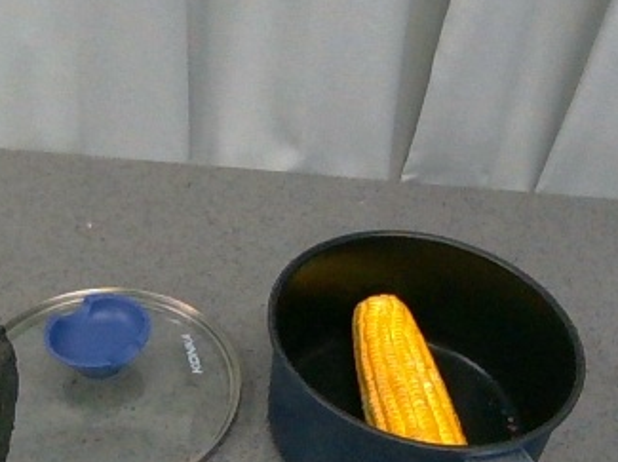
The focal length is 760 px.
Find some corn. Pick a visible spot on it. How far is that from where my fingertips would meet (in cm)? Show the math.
Where the fingertips would meet: at (332, 354), depth: about 10.2 cm
Corn: at (405, 404), depth: about 39.5 cm
Ahead = object depth - fingertip depth = 39.5 - 10.2 = 29.3 cm
Right of the fingertips: about 6.8 cm
Down from the fingertips: about 7.9 cm
Straight-line distance = sqrt(ahead^2 + right^2 + down^2) = sqrt(29.3^2 + 6.8^2 + 7.9^2) = 31.1 cm
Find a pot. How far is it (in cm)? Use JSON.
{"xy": [504, 339], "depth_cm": 48.0}
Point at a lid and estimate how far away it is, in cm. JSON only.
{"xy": [128, 400], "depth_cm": 47.1}
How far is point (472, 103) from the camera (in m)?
0.662
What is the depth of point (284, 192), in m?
0.689
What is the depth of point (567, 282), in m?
0.611
